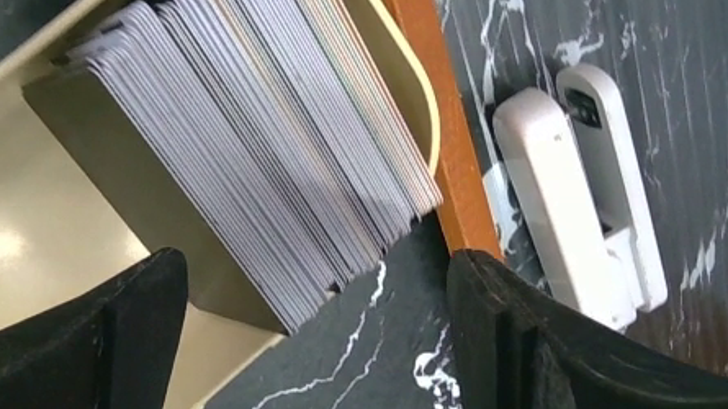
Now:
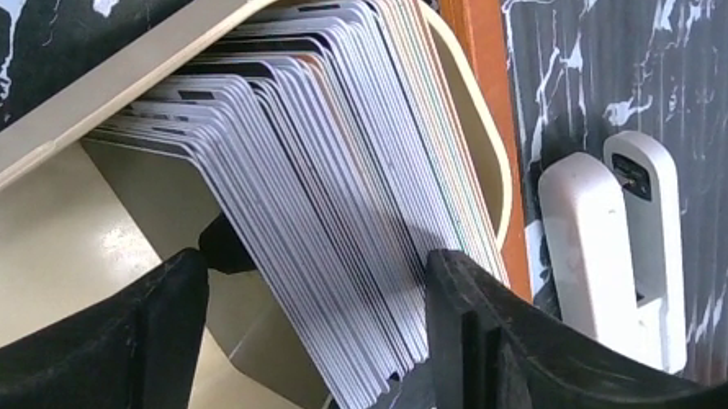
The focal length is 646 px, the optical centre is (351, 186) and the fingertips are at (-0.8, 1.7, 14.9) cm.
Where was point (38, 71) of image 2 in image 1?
[3, 35]
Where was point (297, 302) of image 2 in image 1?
[222, 208]
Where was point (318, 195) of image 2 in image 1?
[229, 106]
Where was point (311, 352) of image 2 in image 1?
[244, 258]
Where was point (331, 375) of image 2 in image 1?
[268, 282]
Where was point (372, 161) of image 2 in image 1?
[279, 74]
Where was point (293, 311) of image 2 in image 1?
[220, 221]
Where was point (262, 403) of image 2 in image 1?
[227, 333]
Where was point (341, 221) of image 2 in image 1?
[255, 131]
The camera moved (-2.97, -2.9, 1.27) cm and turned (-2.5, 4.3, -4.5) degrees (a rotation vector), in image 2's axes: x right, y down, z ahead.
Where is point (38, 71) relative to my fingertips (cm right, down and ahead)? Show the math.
Match in image 1: (3, 35)
Lens distortion: small
With the camera's turn undone = (3, 35) rotated by (2.5, -4.3, 4.5) degrees = (-52, -33)
Shift in y = -33 - 71 = -104 px
Pixels from centre = -33 - 186 = -219 px
Depth = (focal length * move down - pixels from centre * move ahead) / shift = (646 * (-2.9) - (-219) * 1.27) / (-104) = (-1873.4 - (-278.13)) / (-104) = -1595.27 / (-104) = 15.3 cm
Right of the camera = (x - centre x) * depth / focal length = (38 - 351) * 15.3 / 646 = -7.4 cm
Down from the camera = (y - centre y) * depth / focal length = (71 - 186) * 15.3 / 646 = -2.7 cm
Offset = (right, down, depth) - fingertips = (-7.4, -2.7, 15.3) - (-0.8, 1.7, 14.9) = (-6.6, -4.4, 0.4) cm
Between the fingers? no
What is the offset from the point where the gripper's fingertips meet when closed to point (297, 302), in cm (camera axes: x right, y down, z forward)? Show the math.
Match in image 1: (222, 208)
Lens distortion: small
With the camera's turn undone = (222, 208) rotated by (2.5, -4.3, 4.5) degrees = (171, 168)
Shift in y = 168 - 302 = -134 px
Pixels from centre = 168 - 186 = -18 px
Depth = (focal length * move down - pixels from centre * move ahead) / shift = (646 * (-2.9) - (-18) * 1.27) / (-134) = (-1873.4 - (-22.86)) / (-134) = -1850.54 / (-134) = 13.8 cm
Right of the camera = (x - centre x) * depth / focal length = (297 - 351) * 13.8 / 646 = -1.2 cm
Down from the camera = (y - centre y) * depth / focal length = (302 - 186) * 13.8 / 646 = 2.5 cm
Offset = (right, down, depth) - fingertips = (-1.2, 2.5, 13.8) - (-0.8, 1.7, 14.9) = (-0.4, 0.8, -1.1) cm
Between the fingers? yes
